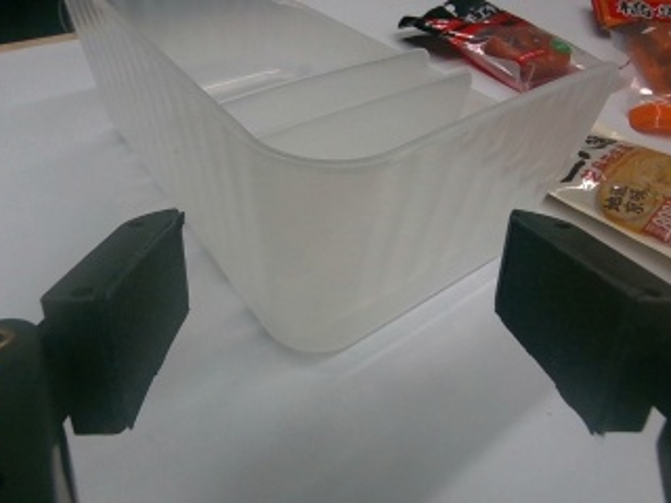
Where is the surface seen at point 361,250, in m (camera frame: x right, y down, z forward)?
(0.007, 0.000, 0.121)

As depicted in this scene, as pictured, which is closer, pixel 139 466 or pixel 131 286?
pixel 131 286

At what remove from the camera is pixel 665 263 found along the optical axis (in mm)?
215

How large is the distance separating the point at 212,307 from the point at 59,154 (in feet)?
0.491

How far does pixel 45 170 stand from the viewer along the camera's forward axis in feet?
0.785

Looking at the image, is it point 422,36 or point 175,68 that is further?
point 422,36

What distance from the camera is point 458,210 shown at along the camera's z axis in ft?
0.465

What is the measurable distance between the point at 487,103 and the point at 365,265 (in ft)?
0.412

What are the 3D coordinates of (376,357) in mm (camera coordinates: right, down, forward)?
(15, 39, 170)

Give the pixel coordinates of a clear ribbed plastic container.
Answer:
[342,158]

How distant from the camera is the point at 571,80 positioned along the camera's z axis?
0.134 metres

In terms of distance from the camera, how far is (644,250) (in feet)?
0.725

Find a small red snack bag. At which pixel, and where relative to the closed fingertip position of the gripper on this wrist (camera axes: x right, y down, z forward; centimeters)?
(500, 36), offset (12.6, -16.1, 24.6)

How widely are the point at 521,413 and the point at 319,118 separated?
125 millimetres

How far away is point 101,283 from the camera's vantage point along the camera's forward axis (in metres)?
0.071

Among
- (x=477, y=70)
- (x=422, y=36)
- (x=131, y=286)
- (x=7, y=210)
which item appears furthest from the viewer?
(x=422, y=36)

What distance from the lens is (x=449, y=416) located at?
6.12 inches

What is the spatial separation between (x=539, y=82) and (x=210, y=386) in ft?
1.023

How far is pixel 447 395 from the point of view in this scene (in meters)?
0.161
